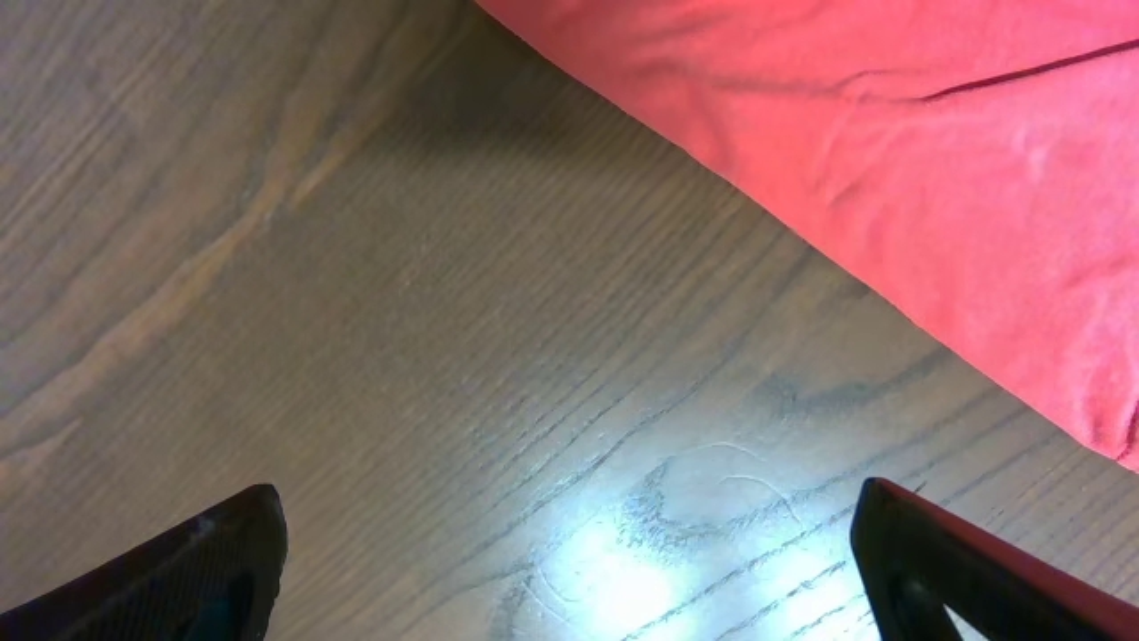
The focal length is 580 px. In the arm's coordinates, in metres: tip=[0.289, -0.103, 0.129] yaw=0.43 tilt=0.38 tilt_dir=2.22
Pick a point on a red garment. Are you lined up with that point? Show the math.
Red garment: pixel (919, 123)
Spot straight below the gripper: (595, 385)
Offset right in the picture ≈ 0.118 m
Offset up in the picture ≈ 0.100 m
Picture right, in the arm's axes = (cos(yaw), sin(yaw)) = (cos(0.43), sin(0.43)) = (0.909, 0.417)
Picture up, in the arm's axes = (-sin(yaw), cos(yaw)) = (-0.417, 0.909)
Move = offset right × picture right + offset up × picture up = 0.118 × (0.909, 0.417) + 0.100 × (-0.417, 0.909) = (0.066, 0.140) m
Goal = tip + move = (0.289, -0.103) + (0.066, 0.140) = (0.355, 0.037) m
Length of the move = √(0.066² + 0.140²) = 0.155 m
Lined up (within 0.02 m)? 0.155 ≥ 0.02, so no
